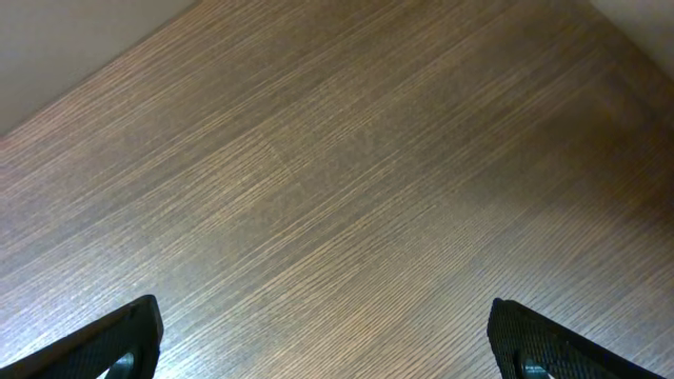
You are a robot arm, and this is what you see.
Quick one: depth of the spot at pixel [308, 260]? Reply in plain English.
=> The spot at pixel [308, 260] is at a depth of 28.1 centimetres.
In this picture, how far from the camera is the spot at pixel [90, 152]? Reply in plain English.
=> In this image, the depth of the spot at pixel [90, 152] is roughly 29.8 centimetres.
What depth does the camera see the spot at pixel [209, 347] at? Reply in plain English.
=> The spot at pixel [209, 347] lies at roughly 27.0 centimetres from the camera.
